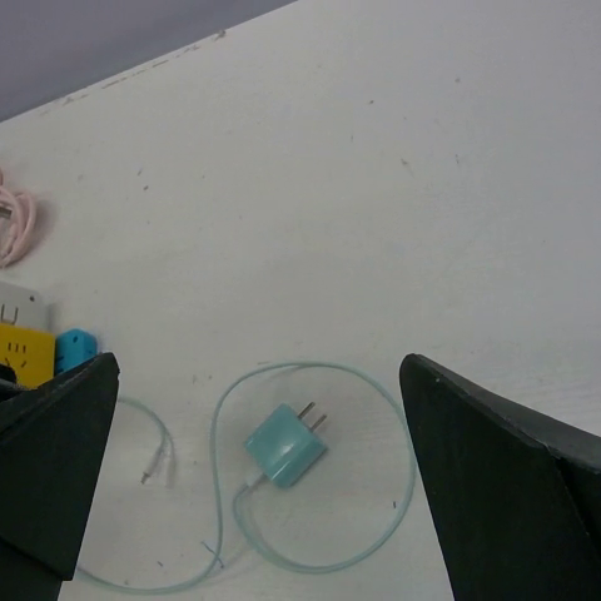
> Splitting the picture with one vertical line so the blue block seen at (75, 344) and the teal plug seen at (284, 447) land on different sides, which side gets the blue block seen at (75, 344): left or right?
left
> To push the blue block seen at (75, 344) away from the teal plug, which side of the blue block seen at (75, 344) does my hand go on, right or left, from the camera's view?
right
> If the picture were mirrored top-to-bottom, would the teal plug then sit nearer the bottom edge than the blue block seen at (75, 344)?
no
